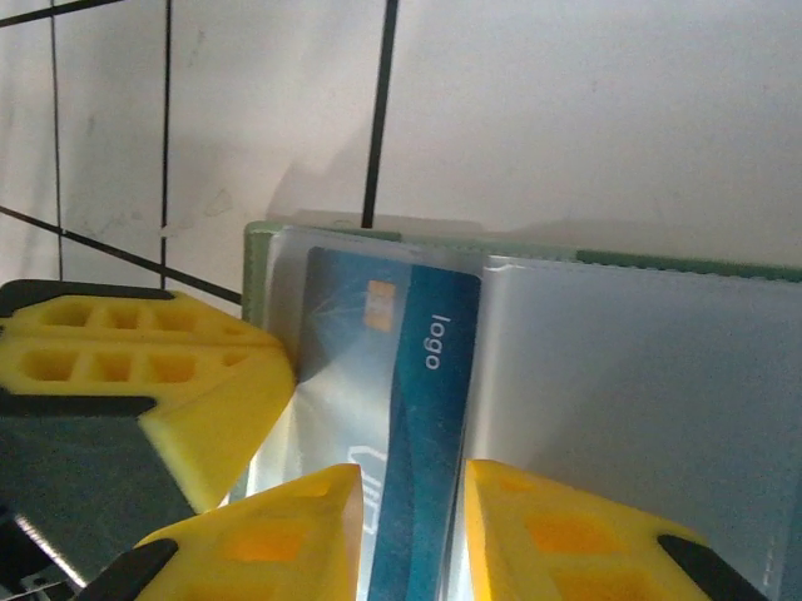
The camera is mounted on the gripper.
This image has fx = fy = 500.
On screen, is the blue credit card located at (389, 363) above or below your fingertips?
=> above
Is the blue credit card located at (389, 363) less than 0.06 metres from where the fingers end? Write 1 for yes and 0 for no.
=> 1
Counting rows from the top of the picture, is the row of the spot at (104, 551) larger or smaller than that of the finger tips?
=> larger
